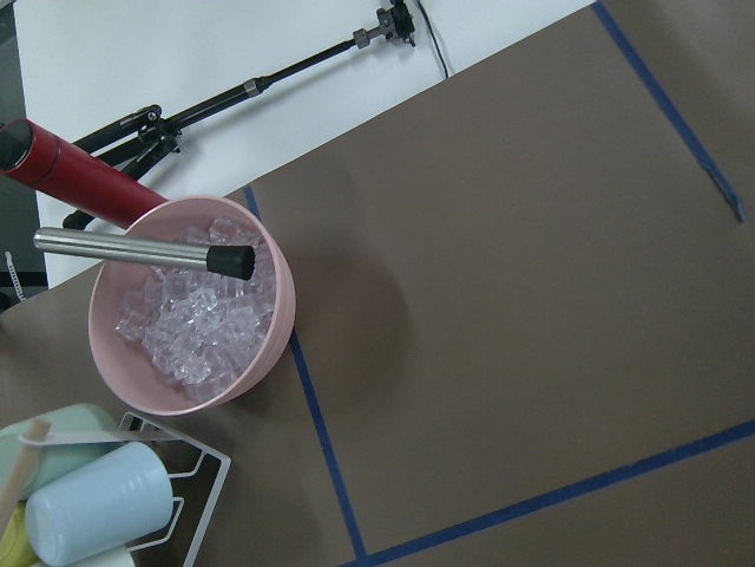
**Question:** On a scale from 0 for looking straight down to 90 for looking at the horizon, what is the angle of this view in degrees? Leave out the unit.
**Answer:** 23

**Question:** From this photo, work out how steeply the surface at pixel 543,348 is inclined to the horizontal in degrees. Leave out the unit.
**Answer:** 0

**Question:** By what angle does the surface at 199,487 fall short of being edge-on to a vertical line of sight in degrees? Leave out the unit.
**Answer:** 84

